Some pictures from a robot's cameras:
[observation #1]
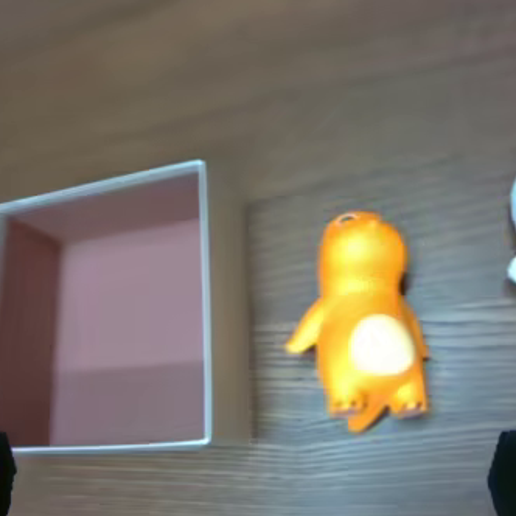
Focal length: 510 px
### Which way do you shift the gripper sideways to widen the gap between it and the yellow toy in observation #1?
Left.

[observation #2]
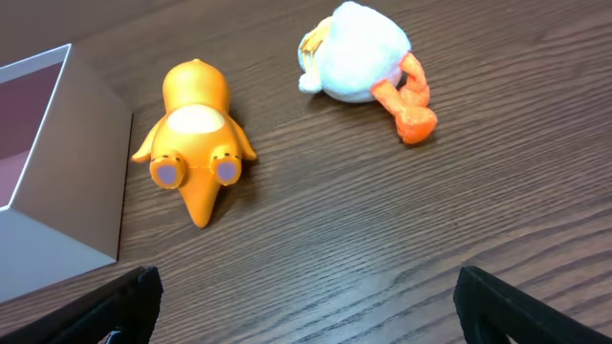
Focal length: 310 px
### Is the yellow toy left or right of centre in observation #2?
Left.

